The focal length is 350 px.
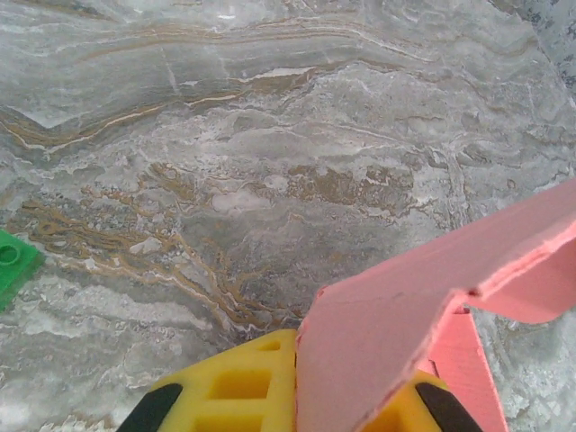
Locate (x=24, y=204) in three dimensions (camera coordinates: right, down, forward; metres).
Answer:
(-0.136, -0.006, 0.177)

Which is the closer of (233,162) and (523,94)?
(233,162)

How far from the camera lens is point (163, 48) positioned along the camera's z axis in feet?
0.77

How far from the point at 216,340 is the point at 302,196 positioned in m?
0.11

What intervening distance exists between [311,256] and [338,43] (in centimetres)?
19.7

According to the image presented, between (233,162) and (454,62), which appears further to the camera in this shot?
(454,62)

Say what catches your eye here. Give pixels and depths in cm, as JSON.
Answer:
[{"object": "green block", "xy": [10, 263], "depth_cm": 14.9}]

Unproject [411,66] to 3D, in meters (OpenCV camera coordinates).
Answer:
(0.119, -0.150, 0.349)

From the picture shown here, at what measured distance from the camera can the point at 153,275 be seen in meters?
0.19

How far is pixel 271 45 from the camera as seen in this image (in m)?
0.28

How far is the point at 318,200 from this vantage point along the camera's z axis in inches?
10.05

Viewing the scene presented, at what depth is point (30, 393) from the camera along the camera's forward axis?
0.16m

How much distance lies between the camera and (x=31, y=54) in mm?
199

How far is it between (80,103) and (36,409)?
0.16 meters

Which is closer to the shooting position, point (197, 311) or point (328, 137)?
point (197, 311)

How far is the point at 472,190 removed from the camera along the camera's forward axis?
1.100 ft

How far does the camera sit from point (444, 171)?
32.5 centimetres

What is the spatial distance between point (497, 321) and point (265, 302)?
212 millimetres
